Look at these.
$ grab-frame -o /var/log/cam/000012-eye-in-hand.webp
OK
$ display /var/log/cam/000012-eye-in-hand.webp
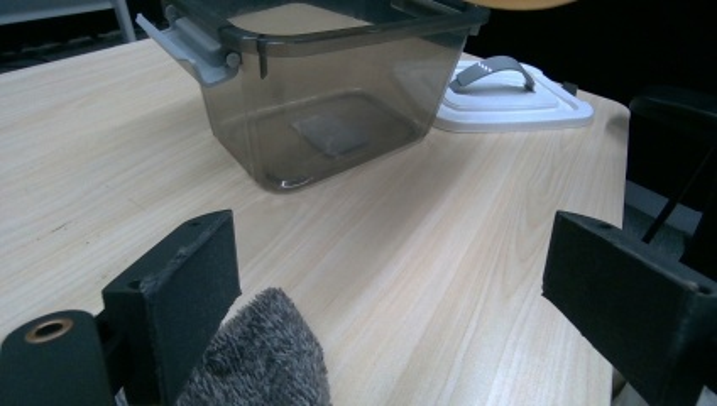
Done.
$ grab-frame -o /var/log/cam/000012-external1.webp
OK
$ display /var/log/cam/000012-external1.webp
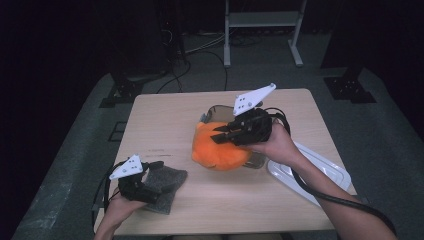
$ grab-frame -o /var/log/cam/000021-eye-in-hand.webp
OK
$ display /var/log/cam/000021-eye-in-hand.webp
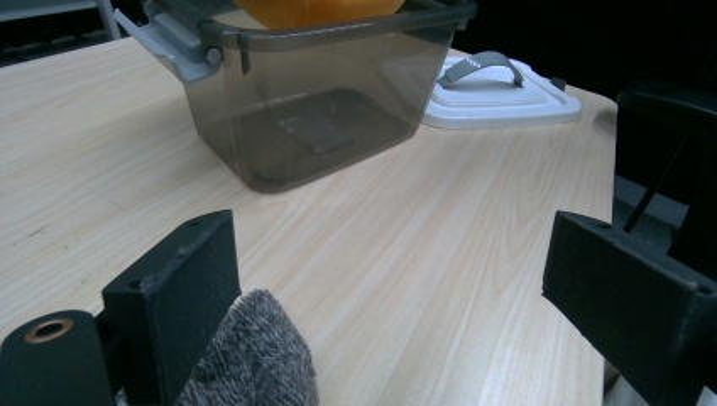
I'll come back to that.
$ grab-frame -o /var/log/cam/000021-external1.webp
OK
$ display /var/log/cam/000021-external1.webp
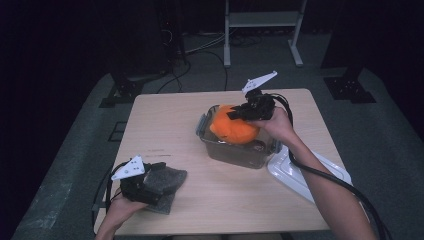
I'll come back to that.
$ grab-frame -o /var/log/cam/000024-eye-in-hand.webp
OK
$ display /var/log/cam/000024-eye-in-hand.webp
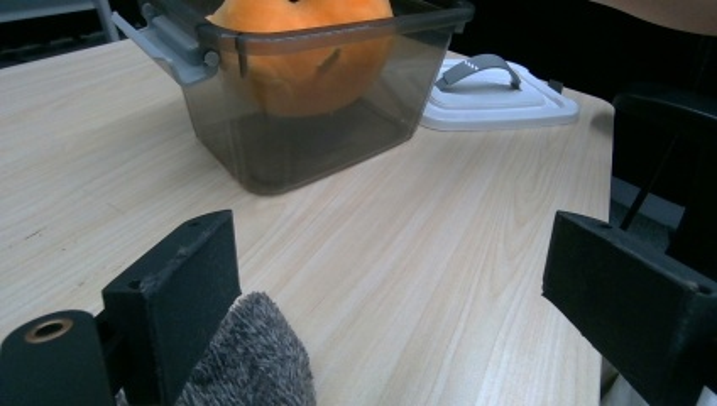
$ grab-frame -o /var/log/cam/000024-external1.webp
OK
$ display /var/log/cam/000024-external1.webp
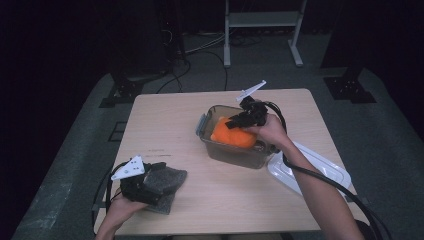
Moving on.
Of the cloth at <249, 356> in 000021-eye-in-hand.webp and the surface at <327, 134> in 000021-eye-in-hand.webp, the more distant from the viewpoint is the surface at <327, 134> in 000021-eye-in-hand.webp.
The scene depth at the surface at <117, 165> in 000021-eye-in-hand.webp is 0.296 metres.
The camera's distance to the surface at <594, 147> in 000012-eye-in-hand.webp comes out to 0.416 metres.
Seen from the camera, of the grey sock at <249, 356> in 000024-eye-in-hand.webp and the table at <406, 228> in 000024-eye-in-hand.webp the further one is the table.
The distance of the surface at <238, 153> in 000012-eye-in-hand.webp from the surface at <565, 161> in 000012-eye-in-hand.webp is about 0.328 metres.
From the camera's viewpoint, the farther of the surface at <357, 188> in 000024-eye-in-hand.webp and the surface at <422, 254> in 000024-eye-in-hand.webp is the surface at <357, 188> in 000024-eye-in-hand.webp.
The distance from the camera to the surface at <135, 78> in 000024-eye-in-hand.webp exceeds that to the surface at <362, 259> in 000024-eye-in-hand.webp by 0.150 metres.
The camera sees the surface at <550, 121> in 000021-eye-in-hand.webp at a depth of 0.440 metres.
